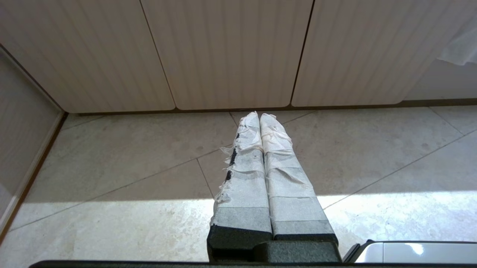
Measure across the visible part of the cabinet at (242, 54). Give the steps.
Physical size ≈ 41.8 cm
Edges: (159, 54), (299, 54)
Size in pixels = 299 − 159 = 140 px
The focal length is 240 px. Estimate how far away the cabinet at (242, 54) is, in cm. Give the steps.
Depth = focal length × physical size / size in pixels = 240 × 41.8 / 140 = 71.7 cm
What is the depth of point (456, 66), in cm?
79.9
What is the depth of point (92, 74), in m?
0.764
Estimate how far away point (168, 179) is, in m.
0.816
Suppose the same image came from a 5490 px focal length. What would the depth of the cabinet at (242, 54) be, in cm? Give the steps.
Depth = focal length × physical size / size in pixels = 5490 × 41.8 / 140 = 1639.2 cm
